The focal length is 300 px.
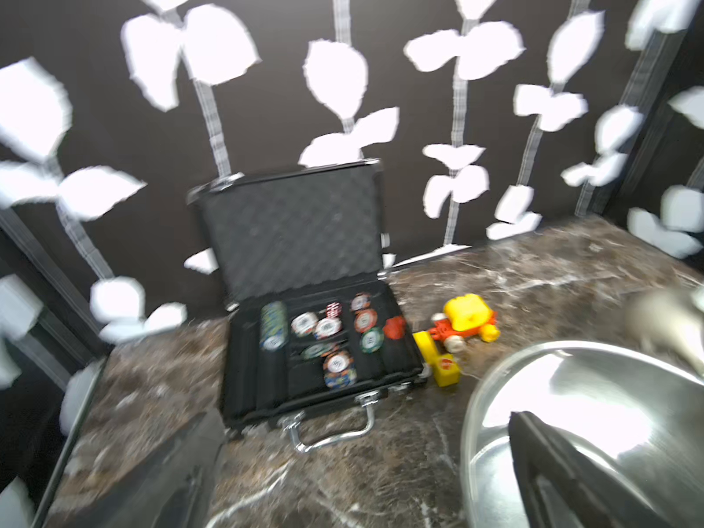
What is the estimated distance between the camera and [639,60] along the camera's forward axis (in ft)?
1.84

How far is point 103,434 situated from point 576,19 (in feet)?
3.17

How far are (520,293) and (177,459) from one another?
607 millimetres

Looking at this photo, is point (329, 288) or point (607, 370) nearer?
point (607, 370)

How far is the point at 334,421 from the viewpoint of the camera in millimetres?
416

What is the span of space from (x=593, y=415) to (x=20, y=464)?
701 mm

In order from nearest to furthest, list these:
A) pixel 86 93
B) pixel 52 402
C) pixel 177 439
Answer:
pixel 177 439
pixel 86 93
pixel 52 402

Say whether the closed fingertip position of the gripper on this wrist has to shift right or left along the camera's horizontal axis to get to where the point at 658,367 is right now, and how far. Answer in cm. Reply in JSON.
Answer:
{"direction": "right", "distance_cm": 27.5}

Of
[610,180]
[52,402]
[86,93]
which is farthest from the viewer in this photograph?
[610,180]

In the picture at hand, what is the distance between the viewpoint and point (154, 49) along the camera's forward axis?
0.37 meters

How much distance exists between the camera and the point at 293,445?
0.40 metres

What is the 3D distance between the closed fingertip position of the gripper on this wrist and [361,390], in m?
0.34

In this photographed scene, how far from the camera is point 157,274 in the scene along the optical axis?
0.53 metres

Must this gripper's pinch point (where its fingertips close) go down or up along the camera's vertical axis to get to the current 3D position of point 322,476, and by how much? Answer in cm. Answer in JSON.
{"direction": "down", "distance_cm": 19.4}

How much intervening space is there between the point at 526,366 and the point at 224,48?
1.628 feet

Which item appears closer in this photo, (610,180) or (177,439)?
(177,439)

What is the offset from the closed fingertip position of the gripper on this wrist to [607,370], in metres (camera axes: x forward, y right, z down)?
(0.187, 0.248, 0.051)

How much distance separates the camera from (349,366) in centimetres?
44.7

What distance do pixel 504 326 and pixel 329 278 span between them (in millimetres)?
322

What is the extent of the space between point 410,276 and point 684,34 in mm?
715

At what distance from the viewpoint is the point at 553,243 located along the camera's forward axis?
26.03 inches

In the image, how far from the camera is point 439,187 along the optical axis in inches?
23.62

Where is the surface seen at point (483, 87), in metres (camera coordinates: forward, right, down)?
(0.508, 0.234, -0.294)

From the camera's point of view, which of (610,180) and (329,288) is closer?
(329,288)

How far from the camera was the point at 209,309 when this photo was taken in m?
0.60

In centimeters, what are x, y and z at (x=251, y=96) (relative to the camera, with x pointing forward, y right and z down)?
(42.3, -14.2, -22.4)

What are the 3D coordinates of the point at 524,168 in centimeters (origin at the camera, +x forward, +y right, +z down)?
(63.1, 38.2, -19.8)
